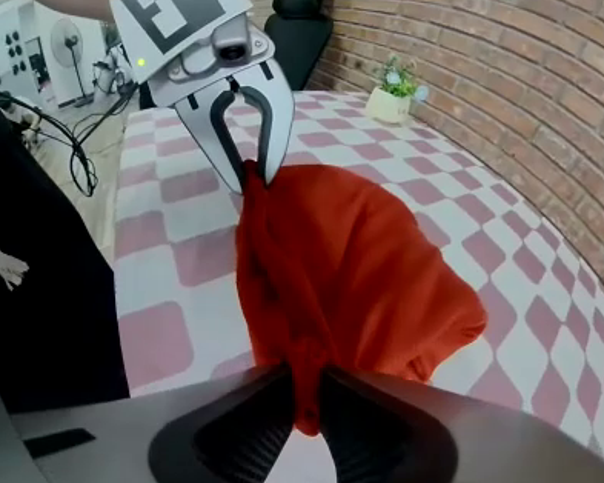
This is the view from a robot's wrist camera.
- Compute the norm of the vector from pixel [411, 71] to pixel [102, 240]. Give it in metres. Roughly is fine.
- My estimate is 1.70 m.
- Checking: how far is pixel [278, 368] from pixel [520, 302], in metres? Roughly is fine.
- approx 0.34 m
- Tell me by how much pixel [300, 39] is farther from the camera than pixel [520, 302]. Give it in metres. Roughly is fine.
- 0.59 m farther.
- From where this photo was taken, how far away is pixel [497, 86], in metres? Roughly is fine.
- Depth: 0.42 m.
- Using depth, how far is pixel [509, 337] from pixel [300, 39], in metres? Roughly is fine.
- About 1.20 m.
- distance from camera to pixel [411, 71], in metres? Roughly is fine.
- It's 0.61 m away.
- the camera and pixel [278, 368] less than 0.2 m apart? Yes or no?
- Yes.
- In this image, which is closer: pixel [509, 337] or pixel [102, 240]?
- Pixel [509, 337], by the look of it.
